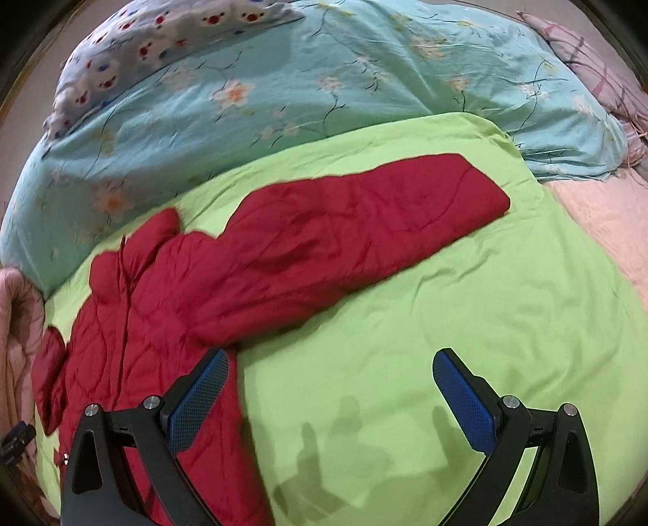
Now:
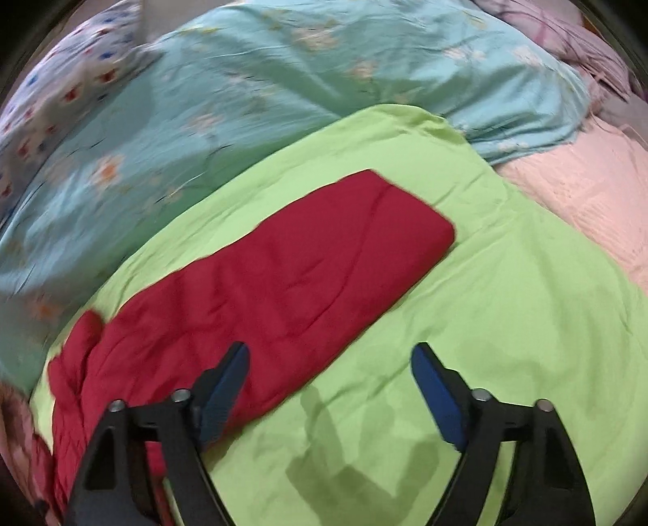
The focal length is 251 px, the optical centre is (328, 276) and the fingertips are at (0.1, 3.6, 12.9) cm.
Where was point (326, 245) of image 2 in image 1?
[432, 188]
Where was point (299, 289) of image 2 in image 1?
[415, 207]
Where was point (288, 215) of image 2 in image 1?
[401, 165]
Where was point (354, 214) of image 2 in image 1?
[449, 175]
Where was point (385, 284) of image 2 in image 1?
[467, 219]
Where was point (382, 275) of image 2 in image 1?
[466, 213]
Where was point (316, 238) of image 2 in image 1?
[425, 182]
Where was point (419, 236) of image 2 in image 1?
[491, 199]
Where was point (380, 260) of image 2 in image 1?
[465, 204]
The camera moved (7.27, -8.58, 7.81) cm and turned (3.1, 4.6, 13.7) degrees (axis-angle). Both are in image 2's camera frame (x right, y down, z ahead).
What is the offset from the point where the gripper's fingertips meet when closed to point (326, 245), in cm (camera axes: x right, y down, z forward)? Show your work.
In image 1: (432, 188)
Lens distortion: too large to triangulate
Depth by eye ≈ 19.0 cm
Right of the camera = (x - centre x) * depth / focal length = (326 - 328) * 19.0 / 251 = -0.2 cm
Down from the camera = (y - centre y) * depth / focal length = (245 - 276) * 19.0 / 251 = -2.3 cm
From the fingertips = (right, down, depth) - fingertips = (-0.2, -2.3, 19.0) - (0.1, 3.6, 12.9) = (-0.3, -5.9, 6.1) cm
If I closed now, would that point be between the fingertips? no
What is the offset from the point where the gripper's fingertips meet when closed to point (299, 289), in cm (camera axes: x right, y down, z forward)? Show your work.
In image 1: (415, 207)
Lens distortion: too large to triangulate
Depth by eye ≈ 18.0 cm
Right of the camera = (x - centre x) * depth / focal length = (299 - 328) * 18.0 / 251 = -2.1 cm
Down from the camera = (y - centre y) * depth / focal length = (289 - 276) * 18.0 / 251 = 0.9 cm
From the fingertips = (right, down, depth) - fingertips = (-2.1, 0.9, 18.0) - (0.1, 3.6, 12.9) = (-2.2, -2.7, 5.1) cm
If I closed now, would that point be between the fingertips? no
